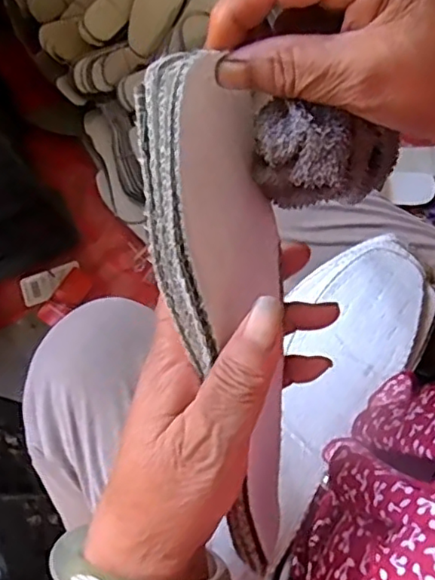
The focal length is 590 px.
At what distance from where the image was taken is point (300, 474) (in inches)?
14.26

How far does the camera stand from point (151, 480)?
216mm

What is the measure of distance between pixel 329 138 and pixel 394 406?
170 millimetres

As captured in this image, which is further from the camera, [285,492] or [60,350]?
[60,350]

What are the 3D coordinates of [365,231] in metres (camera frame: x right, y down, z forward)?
(0.111, -0.044, 0.437)

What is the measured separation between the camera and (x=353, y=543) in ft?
0.948

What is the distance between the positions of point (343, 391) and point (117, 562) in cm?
19.6

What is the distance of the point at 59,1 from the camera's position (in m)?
1.019

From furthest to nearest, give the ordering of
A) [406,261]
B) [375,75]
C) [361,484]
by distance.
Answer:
[406,261] > [361,484] > [375,75]

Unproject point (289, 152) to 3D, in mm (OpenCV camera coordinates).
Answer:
(28, -53, 226)

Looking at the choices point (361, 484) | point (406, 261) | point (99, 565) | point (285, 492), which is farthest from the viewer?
point (406, 261)

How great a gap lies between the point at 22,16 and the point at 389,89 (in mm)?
963

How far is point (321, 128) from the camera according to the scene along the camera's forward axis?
0.221 metres

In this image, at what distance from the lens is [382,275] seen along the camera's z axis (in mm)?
393

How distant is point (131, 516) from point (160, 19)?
2.936 feet

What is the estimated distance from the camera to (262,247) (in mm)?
261

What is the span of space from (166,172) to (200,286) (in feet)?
0.141

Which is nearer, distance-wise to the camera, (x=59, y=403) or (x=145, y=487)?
(x=145, y=487)

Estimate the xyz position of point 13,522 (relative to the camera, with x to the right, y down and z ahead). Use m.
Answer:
(-0.217, 0.248, 0.651)

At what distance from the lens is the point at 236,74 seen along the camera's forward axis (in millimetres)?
220

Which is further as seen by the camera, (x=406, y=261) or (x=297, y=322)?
(x=406, y=261)

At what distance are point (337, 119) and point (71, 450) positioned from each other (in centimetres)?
30.2

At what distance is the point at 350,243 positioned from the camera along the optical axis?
0.435 meters
